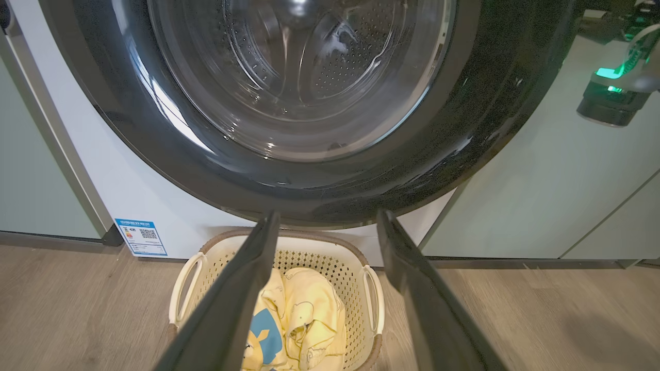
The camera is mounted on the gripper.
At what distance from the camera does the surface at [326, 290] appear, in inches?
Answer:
~16.9 in
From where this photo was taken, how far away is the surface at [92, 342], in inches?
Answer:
~16.4 in
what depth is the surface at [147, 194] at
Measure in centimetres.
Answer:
~40.6 cm
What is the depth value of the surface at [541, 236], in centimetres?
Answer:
~56.9 cm
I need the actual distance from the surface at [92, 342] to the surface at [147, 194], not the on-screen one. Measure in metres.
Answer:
~0.290 m
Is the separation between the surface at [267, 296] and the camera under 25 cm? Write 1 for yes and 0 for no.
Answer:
0
